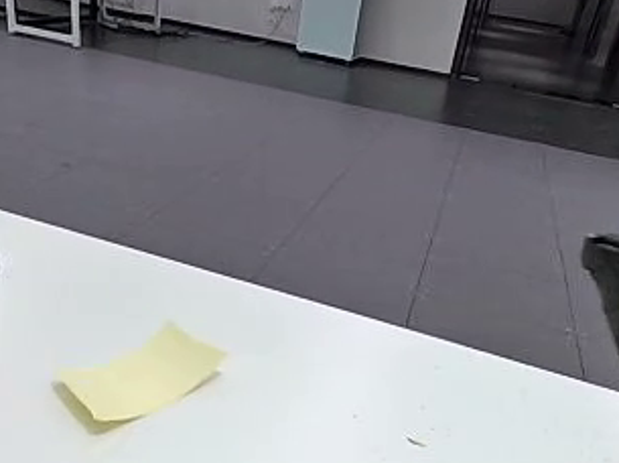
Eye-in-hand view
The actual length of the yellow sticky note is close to 0.088m.
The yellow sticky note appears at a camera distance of 0.362m.
